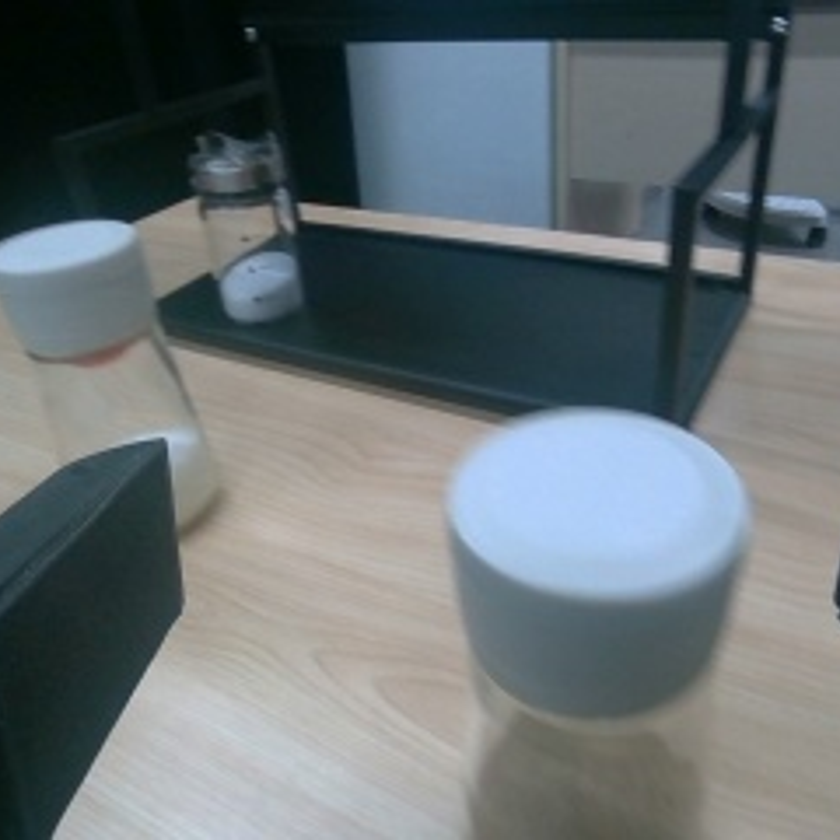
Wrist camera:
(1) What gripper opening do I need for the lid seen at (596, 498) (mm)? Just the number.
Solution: 42
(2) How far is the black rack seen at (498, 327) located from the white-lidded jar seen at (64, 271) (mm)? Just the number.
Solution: 265
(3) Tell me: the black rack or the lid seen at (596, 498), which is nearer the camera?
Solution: lid
